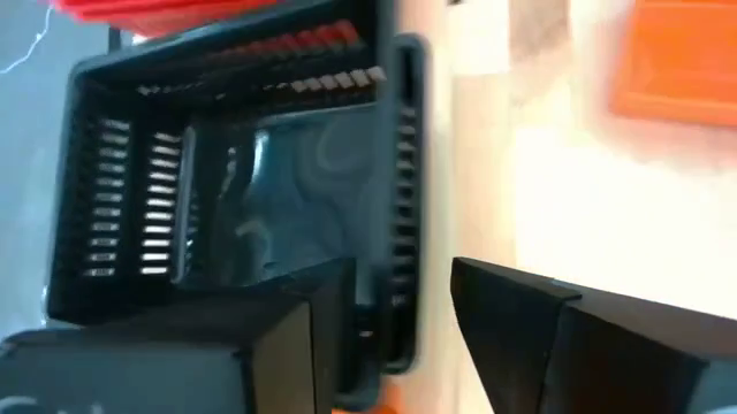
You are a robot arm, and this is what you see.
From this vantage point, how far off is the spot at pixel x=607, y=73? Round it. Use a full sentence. Seen from the camera, the spot at pixel x=607, y=73 lies at a depth of 29 cm.
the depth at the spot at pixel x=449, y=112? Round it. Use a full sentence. The spot at pixel x=449, y=112 sits 32 cm from the camera.
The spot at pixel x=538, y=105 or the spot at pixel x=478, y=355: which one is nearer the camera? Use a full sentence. Looking at the spot at pixel x=538, y=105 and the spot at pixel x=478, y=355, the camera sits closer to the spot at pixel x=478, y=355.
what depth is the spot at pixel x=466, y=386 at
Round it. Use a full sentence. In camera coordinates, the spot at pixel x=466, y=386 has a depth of 29 cm.
